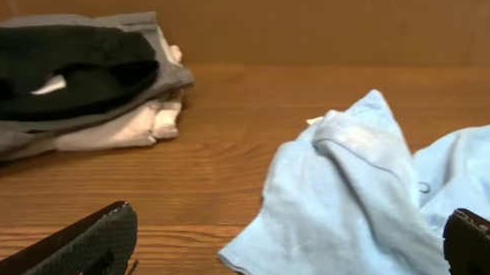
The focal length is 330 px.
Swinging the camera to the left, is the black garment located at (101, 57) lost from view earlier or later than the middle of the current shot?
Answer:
later
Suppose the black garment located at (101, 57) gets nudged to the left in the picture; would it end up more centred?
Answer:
no
